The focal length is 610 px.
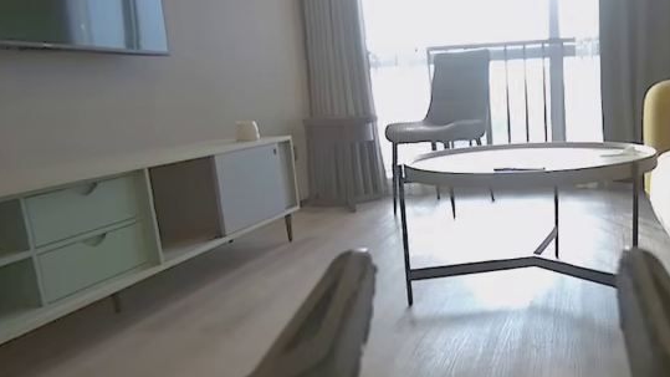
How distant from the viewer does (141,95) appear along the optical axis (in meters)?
2.700

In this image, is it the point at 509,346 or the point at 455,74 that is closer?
the point at 509,346

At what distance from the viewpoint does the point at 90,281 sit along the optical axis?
6.442 feet

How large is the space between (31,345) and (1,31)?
936 mm

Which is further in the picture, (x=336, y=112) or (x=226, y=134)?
(x=336, y=112)

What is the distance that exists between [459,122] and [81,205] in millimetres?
2039

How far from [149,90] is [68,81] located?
1.306 ft

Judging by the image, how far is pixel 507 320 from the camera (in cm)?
173.0

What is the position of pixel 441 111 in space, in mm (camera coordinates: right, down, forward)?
(632, -457, 3623)

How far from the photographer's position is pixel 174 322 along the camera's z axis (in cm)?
215.2

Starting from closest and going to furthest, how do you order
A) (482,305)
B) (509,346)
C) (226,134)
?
(509,346)
(482,305)
(226,134)

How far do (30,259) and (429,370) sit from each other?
41.51 inches

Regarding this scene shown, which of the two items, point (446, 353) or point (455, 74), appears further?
point (455, 74)

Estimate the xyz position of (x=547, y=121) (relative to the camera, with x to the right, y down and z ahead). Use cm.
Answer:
(134.8, -42.8, 375.9)

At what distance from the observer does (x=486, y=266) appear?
6.174 ft

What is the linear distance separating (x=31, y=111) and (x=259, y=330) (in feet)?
3.368

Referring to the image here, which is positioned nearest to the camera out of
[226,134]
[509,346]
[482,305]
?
[509,346]

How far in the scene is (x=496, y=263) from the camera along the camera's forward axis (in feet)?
6.139

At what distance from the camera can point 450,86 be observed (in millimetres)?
3590

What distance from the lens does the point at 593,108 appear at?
3.643 metres

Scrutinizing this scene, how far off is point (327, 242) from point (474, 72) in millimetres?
1380

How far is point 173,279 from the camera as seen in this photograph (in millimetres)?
2648

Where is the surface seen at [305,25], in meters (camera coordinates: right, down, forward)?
(-0.171, -1.018, 3.980)
